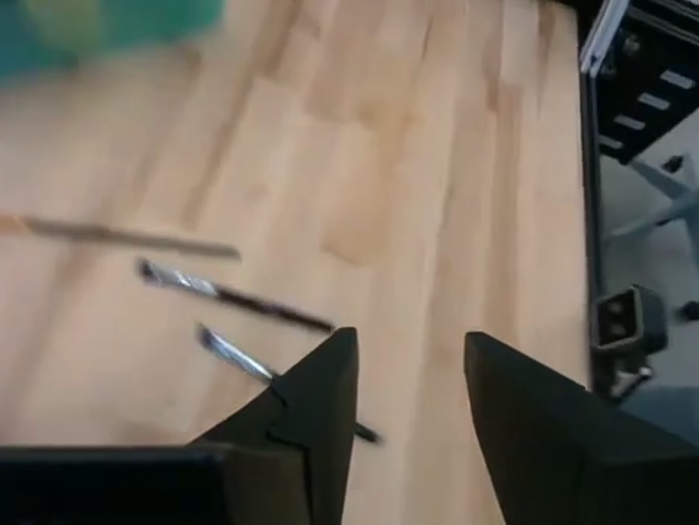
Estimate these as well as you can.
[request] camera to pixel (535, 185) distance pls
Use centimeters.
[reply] approximately 42.6 centimeters
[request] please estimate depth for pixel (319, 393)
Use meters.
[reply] approximately 0.073 meters
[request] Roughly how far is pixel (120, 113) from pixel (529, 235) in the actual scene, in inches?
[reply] approximately 13.3 inches
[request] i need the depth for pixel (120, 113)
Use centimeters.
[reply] approximately 35.2 centimeters
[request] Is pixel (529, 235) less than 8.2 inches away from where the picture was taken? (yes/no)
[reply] no
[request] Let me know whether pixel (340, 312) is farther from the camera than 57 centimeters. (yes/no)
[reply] no
